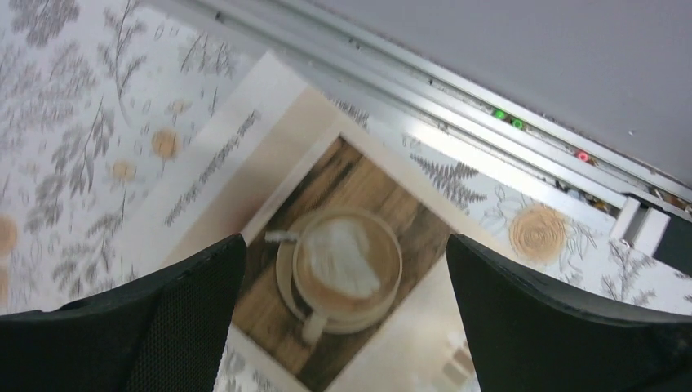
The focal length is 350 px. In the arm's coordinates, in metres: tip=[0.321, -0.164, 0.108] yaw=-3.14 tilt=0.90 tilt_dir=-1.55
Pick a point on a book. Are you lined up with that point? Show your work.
Book: pixel (359, 184)
Going straight down, the gripper lands at: (352, 233)
Gap right in the picture ≈ 0.004 m
Gap up in the picture ≈ 0.029 m
Picture right, in the arm's axes = (cos(yaw), sin(yaw)) = (cos(-3.14), sin(-3.14)) = (-1.000, -0.002)
Picture up, in the arm's axes = (-sin(yaw), cos(yaw)) = (0.002, -1.000)
Move = gap right × picture right + gap up × picture up = 0.004 × (-1.000, -0.002) + 0.029 × (0.002, -1.000) = (-0.004, -0.029) m
New position = tip + move = (0.321, -0.164) + (-0.004, -0.029) = (0.317, -0.193) m
Length of the move = √((-0.004)² + (-0.029)²) = 0.029 m
Lined up (within 0.02 m)? 0.029 ≥ 0.02, so no
